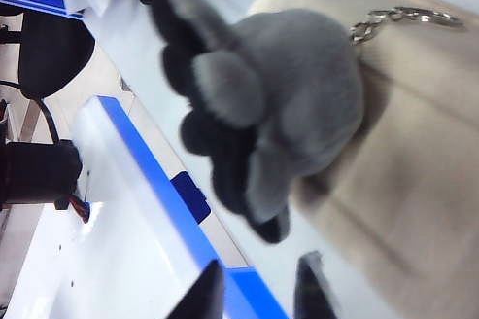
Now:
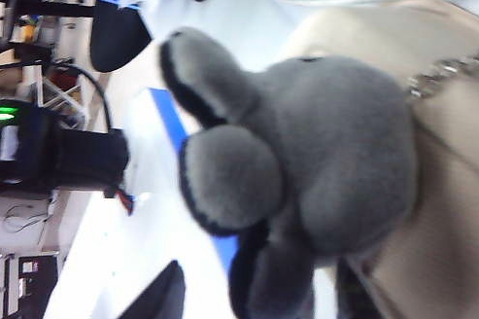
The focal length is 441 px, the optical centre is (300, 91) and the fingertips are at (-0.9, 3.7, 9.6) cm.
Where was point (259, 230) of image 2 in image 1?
[249, 136]
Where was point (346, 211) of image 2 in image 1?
[314, 118]
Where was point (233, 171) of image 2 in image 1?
[234, 79]
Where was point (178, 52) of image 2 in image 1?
out of view
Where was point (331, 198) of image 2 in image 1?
[303, 109]
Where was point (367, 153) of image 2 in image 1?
[326, 73]
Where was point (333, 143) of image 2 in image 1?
[300, 67]
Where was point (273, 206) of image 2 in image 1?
[260, 115]
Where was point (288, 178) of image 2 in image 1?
[269, 94]
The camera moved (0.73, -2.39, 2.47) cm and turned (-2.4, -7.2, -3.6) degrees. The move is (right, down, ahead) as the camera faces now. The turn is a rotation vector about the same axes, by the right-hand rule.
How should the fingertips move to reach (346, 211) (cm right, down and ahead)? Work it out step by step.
Same point in image 1: (314, 118)
Lens distortion: small
Corrected for the turn = (314, 118) rotated by (2.4, 7.2, 3.6) degrees = (369, 102)
Disparity in y = 102 − 211 = -109 px
Pixels from centre = 102 − 91 = 11 px
Depth = (focal length × move down − pixels from centre × move ahead) / disparity = (441 × (-2.39) − 11 × 2.47) / (-109) = (-1053.99 − 27.17) / (-109) = -1081.16 / (-109) = 9.9 cm
Right of the camera = (x − centre x) × depth / focal length = (346 − 300) × 9.9 / 441 = 1.0 cm
Down from the camera = (y − centre y) × depth / focal length = (211 − 91) × 9.9 / 441 = 2.7 cm
From the fingertips = (right, down, depth) − fingertips = (1.0, 2.7, 9.9) − (-0.9, 3.7, 9.6) = (1.9, -1.0, 0.3) cm
Between the fingers? maybe
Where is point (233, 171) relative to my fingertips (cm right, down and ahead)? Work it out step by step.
Same point in image 1: (234, 79)
Lens distortion: small
Corrected for the turn = (234, 79) rotated by (2.4, 7.2, 3.6) degrees = (291, 58)
Disparity in y = 58 − 171 = -113 px
Pixels from centre = 58 − 91 = -33 px
Depth = (focal length × move down − pixels from centre × move ahead) / disparity = (441 × (-2.39) − (-33) × 2.47) / (-113) = (-1053.99 − (-81.51)) / (-113) = -972.48 / (-113) = 8.6 cm
Right of the camera = (x − centre x) × depth / focal length = (233 − 300) × 8.6 / 441 = -1.3 cm
Down from the camera = (y − centre y) × depth / focal length = (171 − 91) × 8.6 / 441 = 1.6 cm
From the fingertips = (right, down, depth) − fingertips = (-1.3, 1.6, 8.6) − (-0.9, 3.7, 9.6) = (-0.4, -2.1, -1.0) cm
Between the fingers? no
